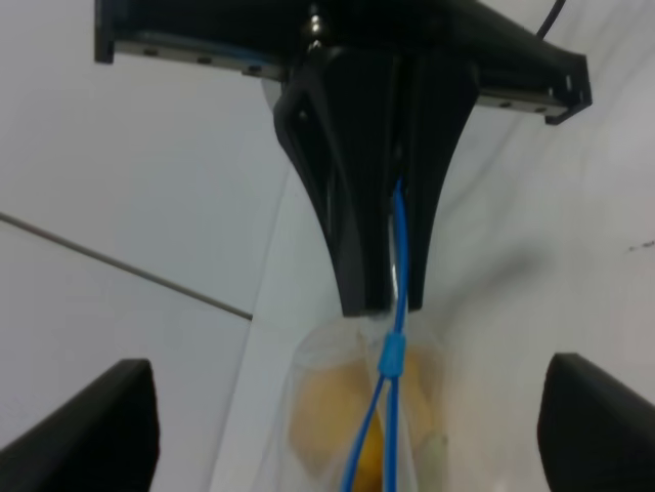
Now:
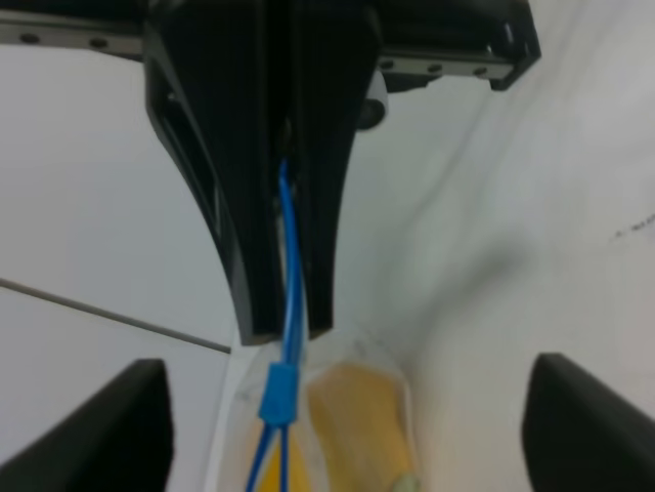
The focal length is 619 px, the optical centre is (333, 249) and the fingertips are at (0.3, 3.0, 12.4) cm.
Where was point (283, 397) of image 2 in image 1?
[396, 357]
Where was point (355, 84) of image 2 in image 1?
[457, 121]
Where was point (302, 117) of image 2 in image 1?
[414, 143]
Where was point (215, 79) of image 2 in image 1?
[353, 111]
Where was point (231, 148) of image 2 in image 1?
[361, 165]
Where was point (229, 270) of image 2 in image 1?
[336, 258]
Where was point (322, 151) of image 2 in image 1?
[427, 172]
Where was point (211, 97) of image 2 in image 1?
[349, 125]
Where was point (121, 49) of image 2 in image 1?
[267, 73]
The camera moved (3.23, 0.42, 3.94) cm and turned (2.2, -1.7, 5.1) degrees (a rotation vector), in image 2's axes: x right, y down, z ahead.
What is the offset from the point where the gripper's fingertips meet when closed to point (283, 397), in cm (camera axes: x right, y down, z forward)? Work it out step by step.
Same point in image 1: (396, 357)
Lens distortion: small
Without the rotation = (396, 357) rotated by (-2.2, 1.7, -5.1) degrees = (426, 375)
Disparity in x = 426 − 283 = 143 px
Pixels from centre = 426 − 333 = 93 px
Depth = (focal length × move right − pixels from centre × move ahead) ÷ disparity = (619 × 3.23 − 93 × 3.94) ÷ 143 = (1999.37 − 366.42) ÷ 143 = 1632.95 ÷ 143 = 11.4 cm
Right of the camera = (x − centre x) × depth ÷ focal length = (283 − 333) × 11.4 ÷ 619 = -0.9 cm
Down from the camera = (y − centre y) × depth ÷ focal length = (397 − 249) × 11.4 ÷ 619 = 2.7 cm
From the fingertips = (right, down, depth) − fingertips = (-0.9, 2.7, 11.4) − (0.3, 3.0, 12.4) = (-1.2, -0.3, -1.0) cm
Would closing now pinch that exact spot? yes
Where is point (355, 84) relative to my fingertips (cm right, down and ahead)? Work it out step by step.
Same point in image 1: (457, 121)
Lens distortion: small
Without the rotation = (457, 121) rotated by (-2.2, 1.7, -5.1) degrees = (464, 134)
Disparity in x = 464 − 355 = 109 px
Pixels from centre = 464 − 333 = 131 px
Depth = (focal length × move right − pixels from centre × move ahead) ÷ disparity = (619 × 3.23 − 131 × 3.94) ÷ 109 = (1999.37 − 516.14) ÷ 109 = 1483.23 ÷ 109 = 13.6 cm
Right of the camera = (x − centre x) × depth ÷ focal length = (355 − 333) × 13.6 ÷ 619 = 0.5 cm
Down from the camera = (y − centre y) × depth ÷ focal length = (84 − 249) × 13.6 ÷ 619 = -3.6 cm
From the fingertips = (right, down, depth) − fingertips = (0.5, -3.6, 13.6) − (0.3, 3.0, 12.4) = (0.2, -6.6, 1.2) cm
Would closing now pinch that exact spot? no
